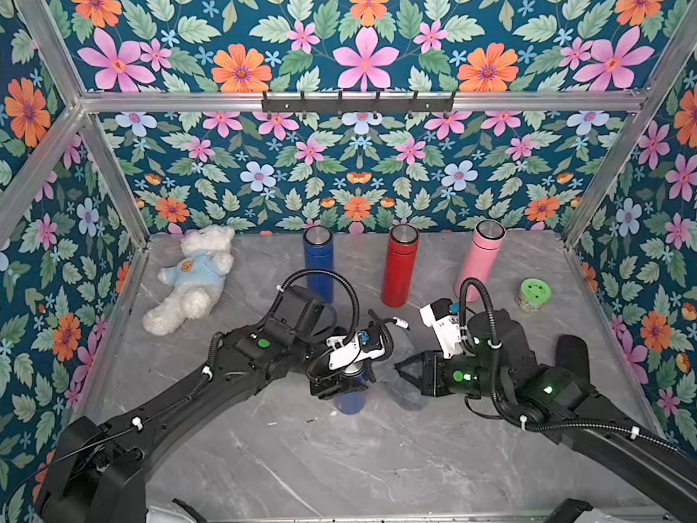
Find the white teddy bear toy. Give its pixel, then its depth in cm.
(193, 283), 103.3 cm
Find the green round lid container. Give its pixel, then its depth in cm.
(534, 294), 104.4 cm
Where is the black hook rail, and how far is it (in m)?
(341, 106), 0.935 m
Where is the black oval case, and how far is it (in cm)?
(572, 353), 98.8 cm
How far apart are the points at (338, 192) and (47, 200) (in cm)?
63.8
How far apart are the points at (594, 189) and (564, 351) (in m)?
0.429
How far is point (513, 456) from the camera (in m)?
0.863
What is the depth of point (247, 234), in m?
1.253
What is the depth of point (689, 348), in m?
0.878
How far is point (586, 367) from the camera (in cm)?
93.9
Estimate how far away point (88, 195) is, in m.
1.028
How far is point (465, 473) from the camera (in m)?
0.843
